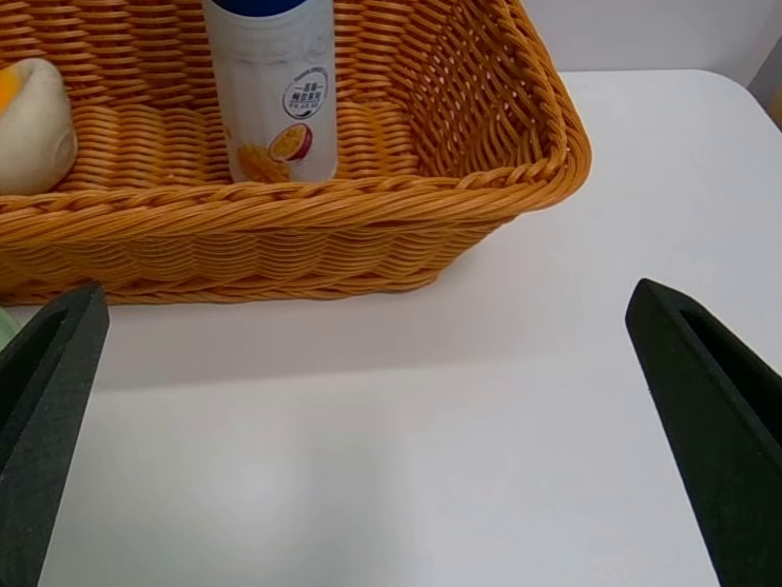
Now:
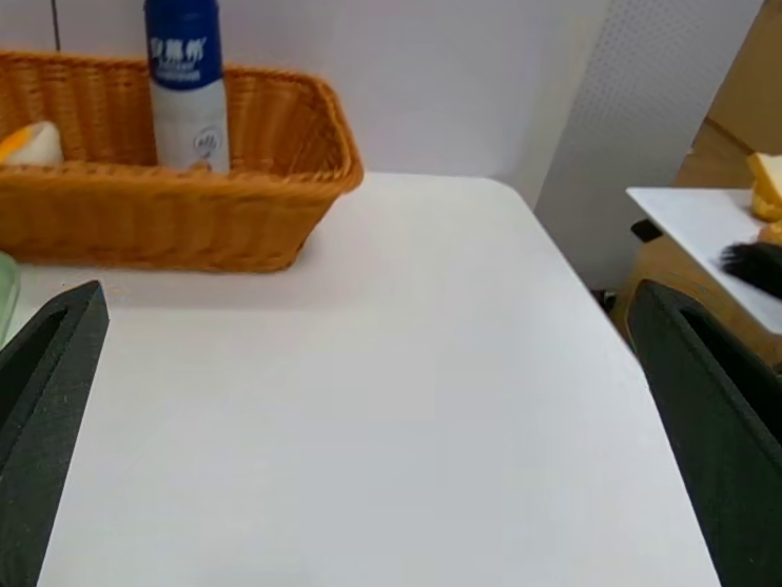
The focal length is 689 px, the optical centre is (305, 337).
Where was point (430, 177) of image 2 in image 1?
[611, 74]
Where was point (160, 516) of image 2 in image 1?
out of view
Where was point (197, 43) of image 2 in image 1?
out of view
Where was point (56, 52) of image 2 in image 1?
out of view
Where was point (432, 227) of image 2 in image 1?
[632, 171]
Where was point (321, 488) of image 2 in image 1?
out of view
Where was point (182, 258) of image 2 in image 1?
[273, 284]
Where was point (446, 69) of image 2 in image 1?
out of view
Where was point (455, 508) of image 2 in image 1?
out of view
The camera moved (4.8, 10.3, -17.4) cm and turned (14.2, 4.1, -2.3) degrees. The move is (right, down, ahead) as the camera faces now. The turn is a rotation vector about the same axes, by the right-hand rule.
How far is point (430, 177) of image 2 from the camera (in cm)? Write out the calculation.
In image 1: (611, 74)
Lens distortion: small
With the camera's turn undone = (611, 74) rotated by (-14.2, -4.1, 2.3) degrees = (544, 271)
Shift in x = 544 − 430 = 114 px
Pixels from centre = 544 − 305 = 239 px
Depth = (focal length × move right − pixels from centre × move ahead) / shift = (689 × 4.8 − 239 × (-17.4)) / 114 = (3307.2 − (-4158.6)) / 114 = 7465.8 / 114 = 65.5 cm
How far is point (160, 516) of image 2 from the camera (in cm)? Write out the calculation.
In image 1: out of view, so can't triangulate
Depth by eye ≈ 32.4 cm
